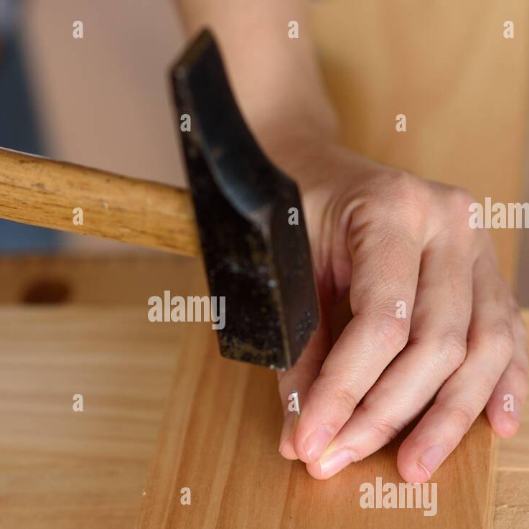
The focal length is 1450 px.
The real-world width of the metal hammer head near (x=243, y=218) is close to 3 cm.
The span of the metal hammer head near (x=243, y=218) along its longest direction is 11 cm.
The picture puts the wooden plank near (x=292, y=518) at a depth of 50 cm.
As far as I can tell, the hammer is 49 cm from the camera.
